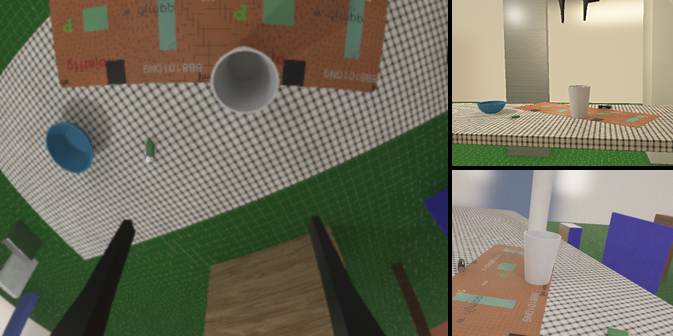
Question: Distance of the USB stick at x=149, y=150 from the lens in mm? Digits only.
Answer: 482

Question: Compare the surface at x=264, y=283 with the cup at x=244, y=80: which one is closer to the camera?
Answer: cup at x=244, y=80

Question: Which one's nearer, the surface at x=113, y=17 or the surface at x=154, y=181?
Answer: surface at x=113, y=17

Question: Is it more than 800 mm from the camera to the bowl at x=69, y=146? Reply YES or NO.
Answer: NO.

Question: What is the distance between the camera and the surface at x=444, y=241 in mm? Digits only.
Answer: 1602

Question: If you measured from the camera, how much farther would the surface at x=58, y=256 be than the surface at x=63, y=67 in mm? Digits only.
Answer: 1473

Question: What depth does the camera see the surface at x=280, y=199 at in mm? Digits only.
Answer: 1397

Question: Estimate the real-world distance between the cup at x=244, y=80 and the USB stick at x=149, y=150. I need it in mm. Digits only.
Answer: 211

